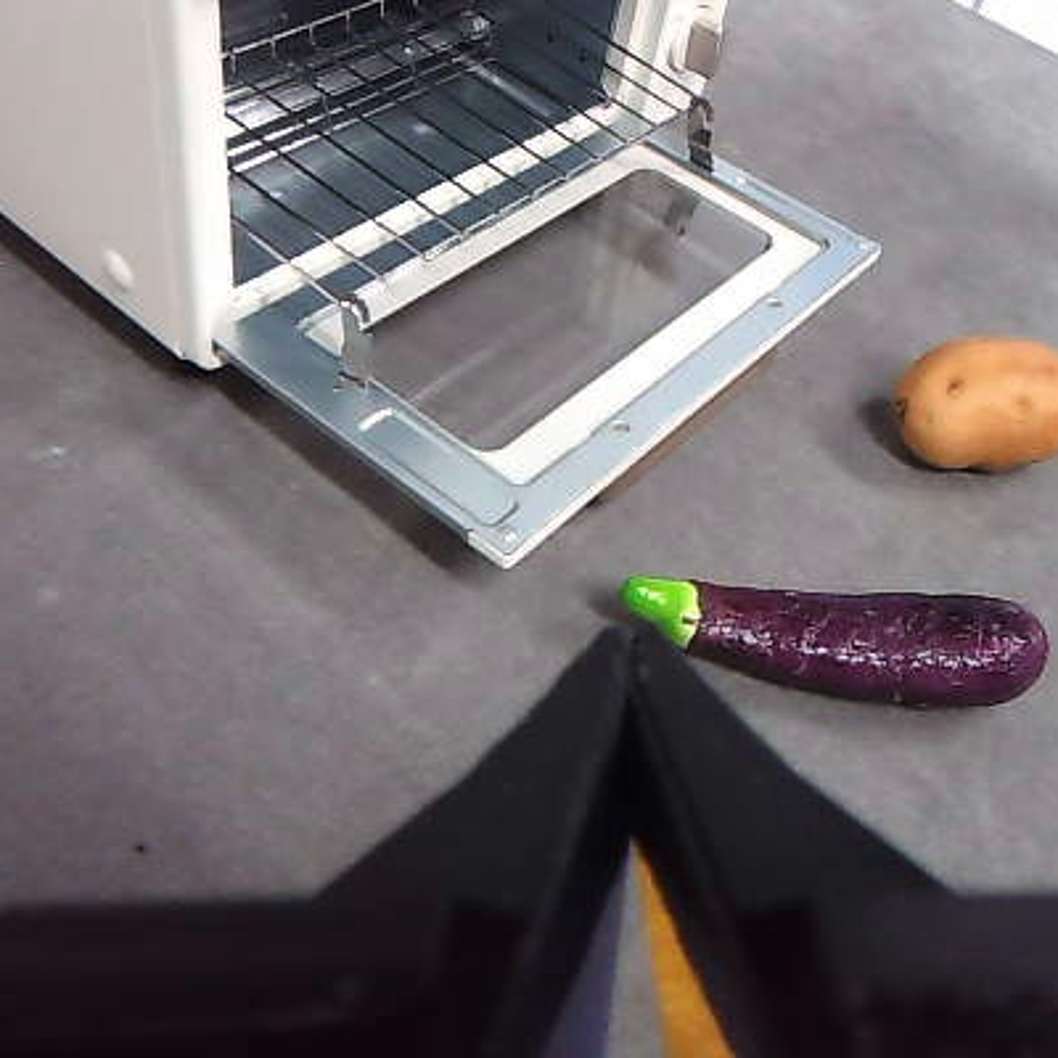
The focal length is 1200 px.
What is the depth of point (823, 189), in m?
0.72
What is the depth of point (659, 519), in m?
0.52
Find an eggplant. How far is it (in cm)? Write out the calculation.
Pixel: (900, 649)
Edges: (830, 695), (836, 595)
Size in pixels = √((836 − 830)² + (695 − 595)²) = 100 px
True size ≈ 3.9 cm
Distance from the camera = focal length × true size / size in pixels = 1200 × 3.9 / 100 = 46.8 cm
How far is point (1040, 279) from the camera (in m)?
0.71
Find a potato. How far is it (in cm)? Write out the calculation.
Pixel: (987, 403)
Edges: (994, 337), (994, 469)
Size in pixels = 469 − 337 = 132 px
True size ≈ 6.2 cm
Distance from the camera = focal length × true size / size in pixels = 1200 × 6.2 / 132 = 56.4 cm
